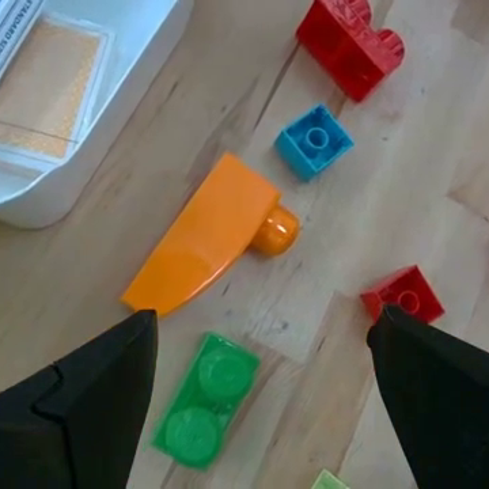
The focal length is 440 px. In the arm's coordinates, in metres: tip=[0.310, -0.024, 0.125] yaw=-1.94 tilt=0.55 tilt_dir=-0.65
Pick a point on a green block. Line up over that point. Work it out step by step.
Green block: pixel (223, 371)
Going straight down, the gripper lands at: (202, 327)
Error right in the image ≈ 0.006 m
Error up in the image ≈ -0.021 m
Image right, in the arm's axes = (cos(yaw), sin(yaw)) = (cos(-1.94), sin(-1.94)) = (-0.361, -0.933)
Image up, in the arm's axes = (-sin(yaw), cos(yaw)) = (0.933, -0.361)
Move = error right × image right + error up × image up = 0.006 × (-0.361, -0.933) + (-0.021) × (0.933, -0.361) = (-0.022, 0.002) m
Goal = tip + move = (0.310, -0.024) + (-0.022, 0.002) = (0.288, -0.022) m
Distance to move = √((-0.022)² + 0.002²) = 0.022 m
Lined up to begin with (within 0.02 m)? 0.022 ≥ 0.02, so no
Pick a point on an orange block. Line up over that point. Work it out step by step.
Orange block: pixel (231, 219)
Going straight down, the gripper lands at: (202, 327)
Error right in the image ≈ 0.011 m
Error up in the image ≈ 0.055 m
Image right, in the arm's axes = (cos(yaw), sin(yaw)) = (cos(-1.94), sin(-1.94)) = (-0.361, -0.933)
Image up, in the arm's axes = (-sin(yaw), cos(yaw)) = (0.933, -0.361)
Move = error right × image right + error up × image up = 0.011 × (-0.361, -0.933) + 0.055 × (0.933, -0.361) = (0.047, -0.030) m
Goal = tip + move = (0.310, -0.024) + (0.047, -0.030) = (0.357, -0.054) m
Distance to move = √(0.047² + (-0.030)²) = 0.056 m
Lined up to begin with (within 0.02 m)? 0.056 ≥ 0.02, so no
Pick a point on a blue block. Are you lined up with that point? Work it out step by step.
Blue block: pixel (313, 141)
Going straight down, the gripper lands at: (202, 327)
Error right in the image ≈ 0.063 m
Error up in the image ≈ 0.108 m
Image right, in the arm's axes = (cos(yaw), sin(yaw)) = (cos(-1.94), sin(-1.94)) = (-0.361, -0.933)
Image up, in the arm's axes = (-sin(yaw), cos(yaw)) = (0.933, -0.361)
Move = error right × image right + error up × image up = 0.063 × (-0.361, -0.933) + 0.108 × (0.933, -0.361) = (0.078, -0.098) m
Goal = tip + move = (0.310, -0.024) + (0.078, -0.098) = (0.388, -0.122) m
Distance to move = √(0.078² + (-0.098)²) = 0.125 m
Lined up (within 0.02 m)? 0.125 ≥ 0.02, so no
